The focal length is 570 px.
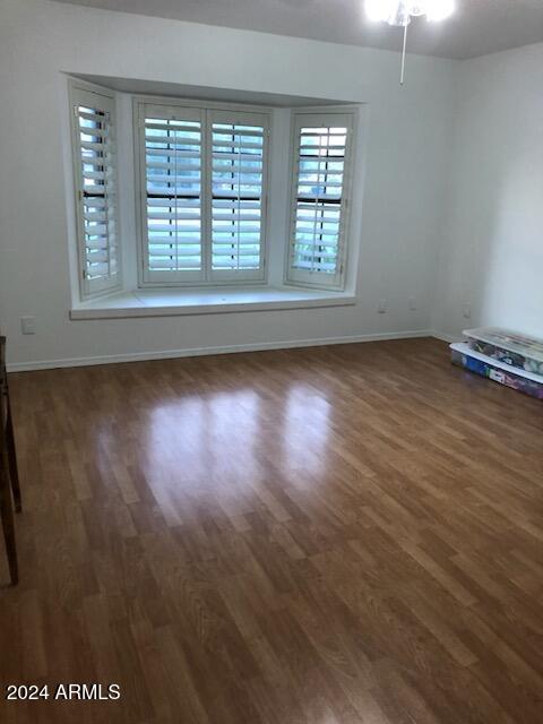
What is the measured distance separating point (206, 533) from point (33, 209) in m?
2.82

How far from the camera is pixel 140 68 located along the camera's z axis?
4078 millimetres

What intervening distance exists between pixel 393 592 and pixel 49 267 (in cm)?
333

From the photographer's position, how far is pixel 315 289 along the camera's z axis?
5.48 meters

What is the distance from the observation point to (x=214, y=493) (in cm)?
269

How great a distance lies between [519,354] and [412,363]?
0.91 metres

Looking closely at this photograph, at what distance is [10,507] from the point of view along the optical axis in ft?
6.47

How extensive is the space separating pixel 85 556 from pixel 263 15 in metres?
3.61

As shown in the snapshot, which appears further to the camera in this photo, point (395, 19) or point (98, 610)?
point (395, 19)

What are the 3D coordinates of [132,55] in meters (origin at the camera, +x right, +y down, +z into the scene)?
(-0.99, -2.18, 4.03)

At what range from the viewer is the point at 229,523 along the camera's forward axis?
8.09 ft

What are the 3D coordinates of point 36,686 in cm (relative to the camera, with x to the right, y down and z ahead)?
(-68, 94, 164)

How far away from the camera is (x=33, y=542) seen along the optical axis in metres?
2.28

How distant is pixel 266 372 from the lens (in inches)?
176

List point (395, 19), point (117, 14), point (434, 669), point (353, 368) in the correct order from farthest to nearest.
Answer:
point (353, 368) → point (117, 14) → point (395, 19) → point (434, 669)

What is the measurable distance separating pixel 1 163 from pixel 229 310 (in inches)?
78.0

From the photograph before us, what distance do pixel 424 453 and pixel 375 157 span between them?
294cm

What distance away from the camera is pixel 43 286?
165 inches

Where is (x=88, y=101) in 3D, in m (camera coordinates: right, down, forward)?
(-1.37, -1.95, 4.24)

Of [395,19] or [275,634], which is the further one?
[395,19]

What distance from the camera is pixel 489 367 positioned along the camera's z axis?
451cm

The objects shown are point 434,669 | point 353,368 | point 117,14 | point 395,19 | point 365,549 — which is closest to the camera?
point 434,669

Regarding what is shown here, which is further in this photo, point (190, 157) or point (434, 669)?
point (190, 157)
